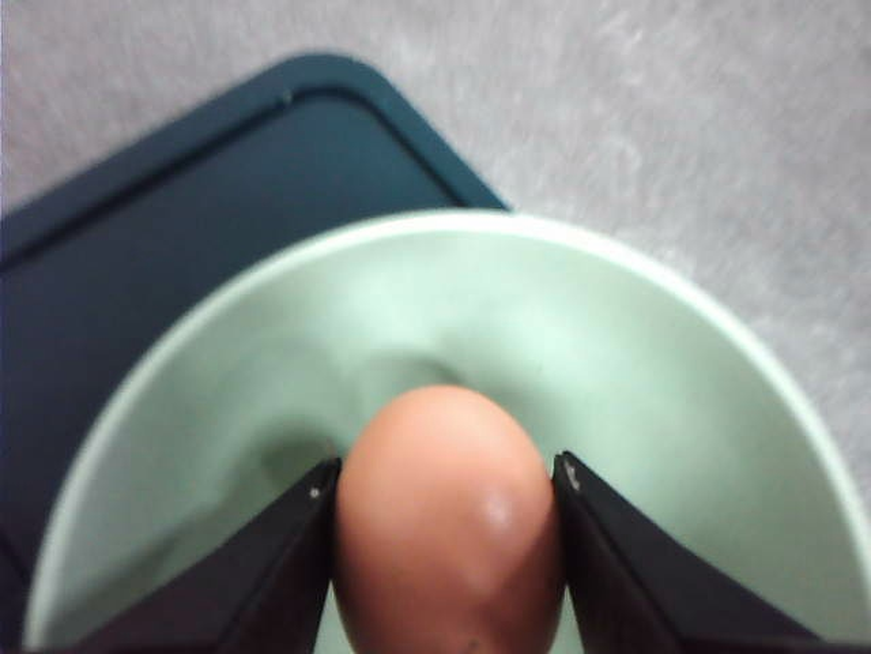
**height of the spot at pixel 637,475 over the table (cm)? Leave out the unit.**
2.6

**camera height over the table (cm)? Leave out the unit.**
17.0

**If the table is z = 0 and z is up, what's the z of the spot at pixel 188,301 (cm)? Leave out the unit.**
0.0

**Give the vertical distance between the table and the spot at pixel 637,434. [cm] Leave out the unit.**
3.1

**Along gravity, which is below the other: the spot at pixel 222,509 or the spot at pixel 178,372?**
spot at pixel 222,509

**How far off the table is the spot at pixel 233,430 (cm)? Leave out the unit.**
3.8

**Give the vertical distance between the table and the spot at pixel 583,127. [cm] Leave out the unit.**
0.0

